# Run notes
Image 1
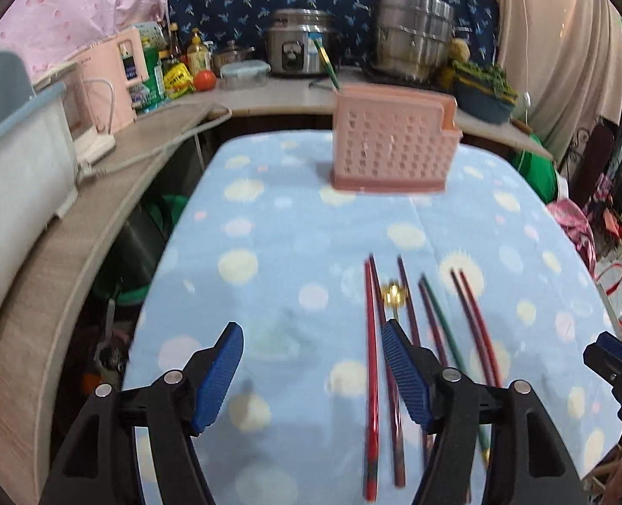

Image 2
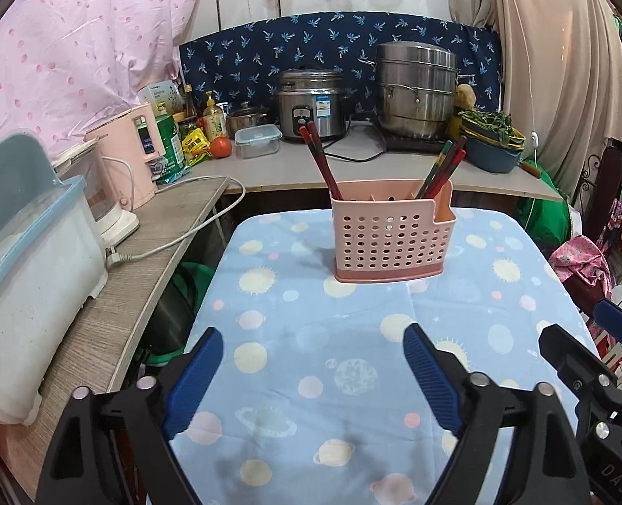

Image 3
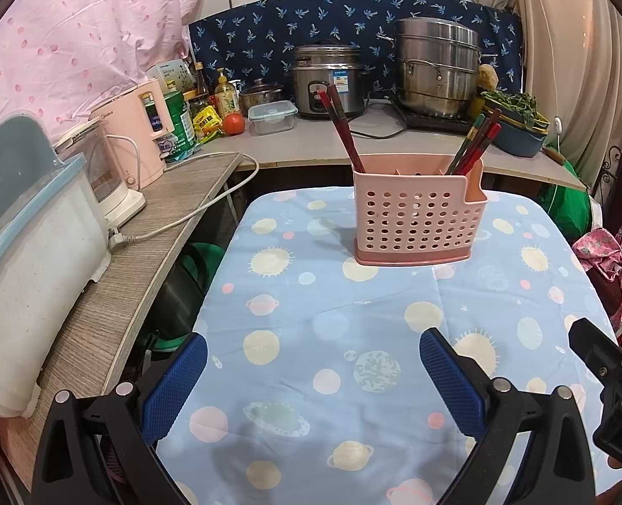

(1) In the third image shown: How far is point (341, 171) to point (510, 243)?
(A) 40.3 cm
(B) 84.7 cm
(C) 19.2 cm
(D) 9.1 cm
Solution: A
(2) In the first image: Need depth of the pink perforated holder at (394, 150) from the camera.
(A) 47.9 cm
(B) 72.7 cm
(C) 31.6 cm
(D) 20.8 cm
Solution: C
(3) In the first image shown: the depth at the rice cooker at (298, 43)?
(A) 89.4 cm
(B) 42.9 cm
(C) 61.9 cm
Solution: C
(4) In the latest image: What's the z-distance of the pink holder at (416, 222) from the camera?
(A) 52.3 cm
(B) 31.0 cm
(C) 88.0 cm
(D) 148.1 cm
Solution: B
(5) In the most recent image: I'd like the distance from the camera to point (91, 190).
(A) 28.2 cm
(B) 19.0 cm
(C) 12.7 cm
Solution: A
